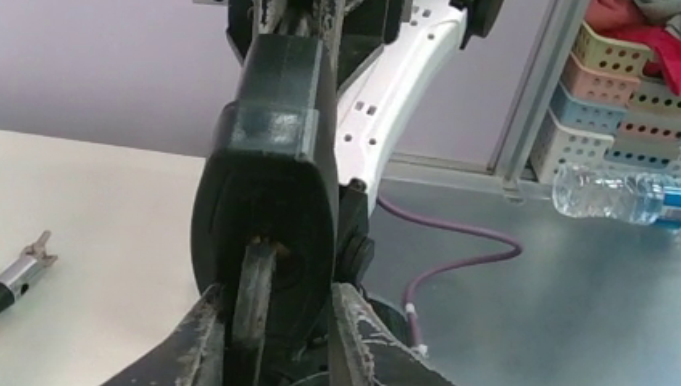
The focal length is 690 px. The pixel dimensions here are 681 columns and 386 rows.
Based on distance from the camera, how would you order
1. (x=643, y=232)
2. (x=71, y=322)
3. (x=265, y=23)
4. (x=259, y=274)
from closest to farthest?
1. (x=259, y=274)
2. (x=265, y=23)
3. (x=71, y=322)
4. (x=643, y=232)

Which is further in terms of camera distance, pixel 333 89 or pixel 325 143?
pixel 333 89

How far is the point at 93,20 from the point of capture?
2.424 ft

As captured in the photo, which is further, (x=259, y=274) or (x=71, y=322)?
(x=71, y=322)

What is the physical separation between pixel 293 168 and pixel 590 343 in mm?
583

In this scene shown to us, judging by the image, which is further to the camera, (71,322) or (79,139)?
(79,139)

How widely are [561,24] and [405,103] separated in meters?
0.32

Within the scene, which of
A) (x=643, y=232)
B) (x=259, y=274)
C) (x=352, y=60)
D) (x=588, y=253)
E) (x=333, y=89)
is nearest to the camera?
(x=259, y=274)

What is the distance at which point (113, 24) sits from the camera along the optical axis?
2.439 ft

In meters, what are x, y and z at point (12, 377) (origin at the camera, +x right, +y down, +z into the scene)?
(-0.241, 0.135, 0.485)

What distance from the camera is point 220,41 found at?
29.97 inches

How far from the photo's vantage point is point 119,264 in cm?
60.7

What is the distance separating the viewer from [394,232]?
72.7 cm

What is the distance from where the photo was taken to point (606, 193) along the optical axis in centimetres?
78.1

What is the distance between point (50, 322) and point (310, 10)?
44.4 centimetres

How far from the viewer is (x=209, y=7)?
2.430 ft

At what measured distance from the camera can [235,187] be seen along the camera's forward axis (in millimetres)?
124

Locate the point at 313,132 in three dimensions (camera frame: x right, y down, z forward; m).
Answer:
(-0.005, -0.011, 0.126)

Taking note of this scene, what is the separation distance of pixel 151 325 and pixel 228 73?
33.7 centimetres

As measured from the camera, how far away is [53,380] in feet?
1.61

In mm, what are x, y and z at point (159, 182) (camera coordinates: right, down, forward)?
(-193, -11, 722)

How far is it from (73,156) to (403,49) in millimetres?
397

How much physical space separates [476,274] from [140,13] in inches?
17.59
